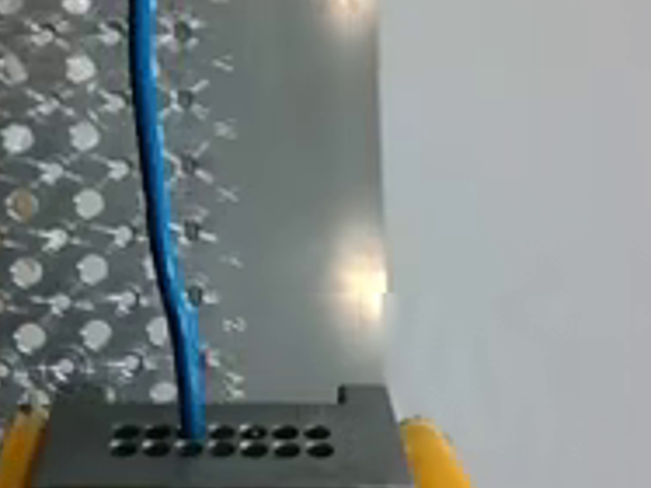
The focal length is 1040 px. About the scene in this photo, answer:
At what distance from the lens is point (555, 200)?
1.177 feet

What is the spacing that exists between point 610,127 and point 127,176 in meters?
0.162

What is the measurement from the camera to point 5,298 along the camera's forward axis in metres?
0.305

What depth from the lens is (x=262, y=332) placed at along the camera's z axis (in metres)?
0.324

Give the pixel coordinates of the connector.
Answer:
(217, 479)

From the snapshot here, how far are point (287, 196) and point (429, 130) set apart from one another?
54 millimetres

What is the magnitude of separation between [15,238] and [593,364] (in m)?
0.196

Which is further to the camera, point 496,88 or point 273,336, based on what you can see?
point 496,88

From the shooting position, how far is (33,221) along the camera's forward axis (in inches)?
12.07

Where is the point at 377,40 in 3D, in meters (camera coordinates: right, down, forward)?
(0.016, -0.063, 0.332)

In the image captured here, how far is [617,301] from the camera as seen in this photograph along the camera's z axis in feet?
1.200

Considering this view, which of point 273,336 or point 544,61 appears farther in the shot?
point 544,61

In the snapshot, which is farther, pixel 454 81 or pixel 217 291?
pixel 454 81

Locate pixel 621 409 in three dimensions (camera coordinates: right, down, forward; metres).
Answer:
(0.100, 0.056, 0.368)

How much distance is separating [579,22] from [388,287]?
0.107 m

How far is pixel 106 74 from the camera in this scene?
31.1 centimetres

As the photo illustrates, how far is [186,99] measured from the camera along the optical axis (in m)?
0.317

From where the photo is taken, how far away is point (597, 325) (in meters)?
0.364
